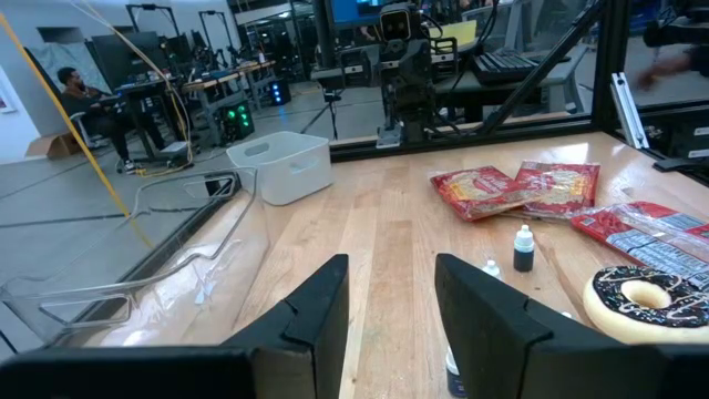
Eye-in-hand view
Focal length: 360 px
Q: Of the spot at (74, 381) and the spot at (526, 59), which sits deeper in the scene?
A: spot at (526, 59)
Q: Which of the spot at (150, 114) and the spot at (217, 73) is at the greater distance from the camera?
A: spot at (217, 73)
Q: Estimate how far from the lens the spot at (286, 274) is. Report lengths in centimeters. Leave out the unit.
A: 43.9
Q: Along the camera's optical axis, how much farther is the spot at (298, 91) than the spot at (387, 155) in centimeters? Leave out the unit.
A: 508.8
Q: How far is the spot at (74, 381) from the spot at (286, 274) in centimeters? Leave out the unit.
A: 41.3
